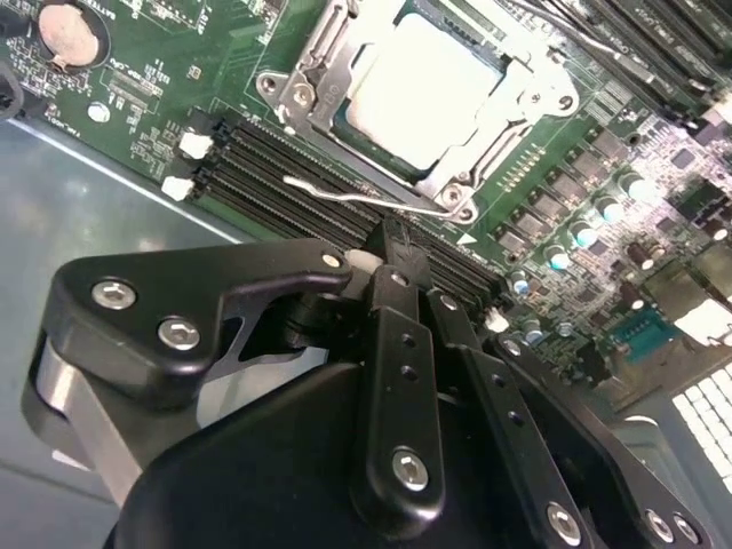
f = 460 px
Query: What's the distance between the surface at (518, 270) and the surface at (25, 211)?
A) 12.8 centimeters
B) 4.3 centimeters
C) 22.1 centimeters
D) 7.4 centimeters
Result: C)
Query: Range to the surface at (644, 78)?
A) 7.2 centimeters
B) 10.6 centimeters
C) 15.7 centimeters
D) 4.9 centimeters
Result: C)
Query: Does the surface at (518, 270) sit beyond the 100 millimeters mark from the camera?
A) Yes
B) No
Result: A)
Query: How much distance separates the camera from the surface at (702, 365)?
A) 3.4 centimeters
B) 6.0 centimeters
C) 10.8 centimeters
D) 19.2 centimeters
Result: D)
